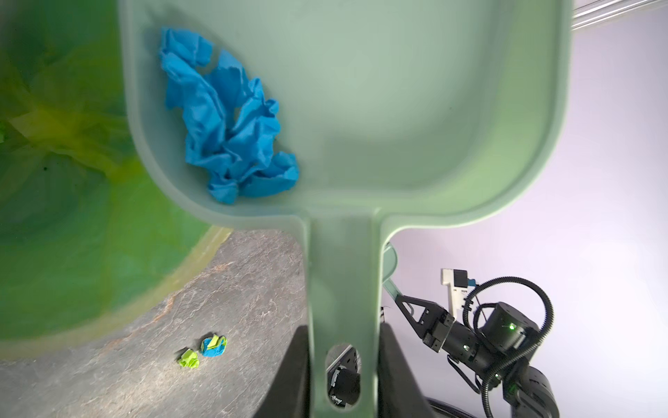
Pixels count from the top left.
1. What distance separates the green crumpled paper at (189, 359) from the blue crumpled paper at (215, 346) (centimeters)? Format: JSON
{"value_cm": 3}
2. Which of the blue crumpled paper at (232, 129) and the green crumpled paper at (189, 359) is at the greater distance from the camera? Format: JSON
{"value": "green crumpled paper"}
